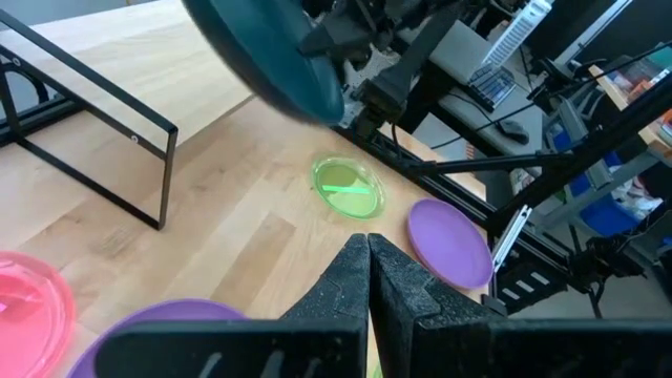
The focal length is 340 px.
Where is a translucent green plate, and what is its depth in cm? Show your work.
Pixel: (347, 183)
Opposite edges: (313, 164), (382, 208)
Apparent size = √((382 − 313)² + (208 − 164)²) = 82 px
Physical size ≈ 15.3 cm
Distance from the camera = focal length × physical size ÷ apparent size = 340 × 15.3 ÷ 82 = 63.4 cm
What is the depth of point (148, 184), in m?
0.453
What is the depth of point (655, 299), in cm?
263.2
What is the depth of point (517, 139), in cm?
100.0
